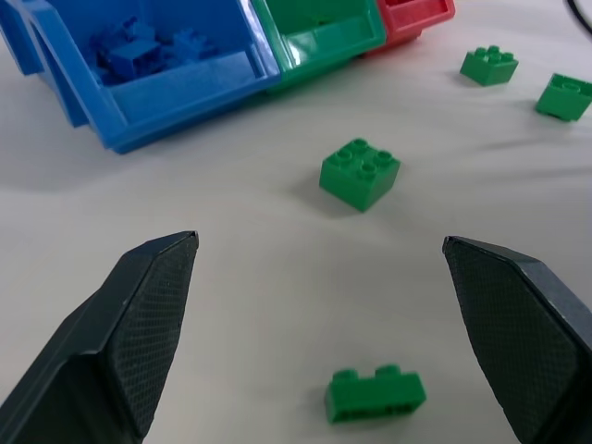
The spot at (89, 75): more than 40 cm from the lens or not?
No.
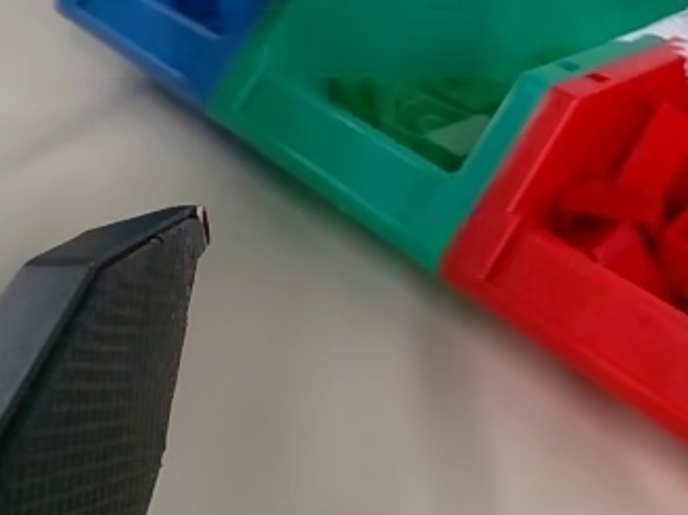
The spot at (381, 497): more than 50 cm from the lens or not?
No.
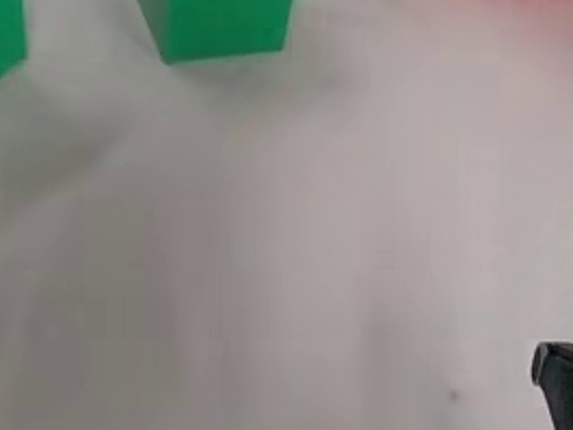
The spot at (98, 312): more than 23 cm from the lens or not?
No.
